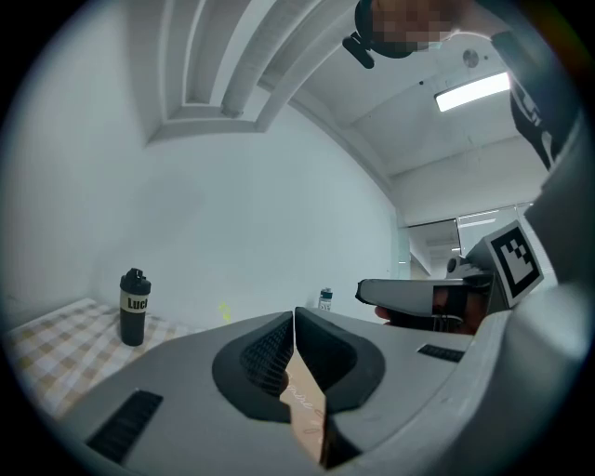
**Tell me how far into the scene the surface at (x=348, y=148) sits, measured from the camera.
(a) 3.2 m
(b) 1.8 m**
b

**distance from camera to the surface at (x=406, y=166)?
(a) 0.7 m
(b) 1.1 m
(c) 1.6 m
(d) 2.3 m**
d

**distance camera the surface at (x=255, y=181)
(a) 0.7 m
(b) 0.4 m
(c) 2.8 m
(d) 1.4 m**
a

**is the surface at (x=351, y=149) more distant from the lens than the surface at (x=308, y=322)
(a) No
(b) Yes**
b

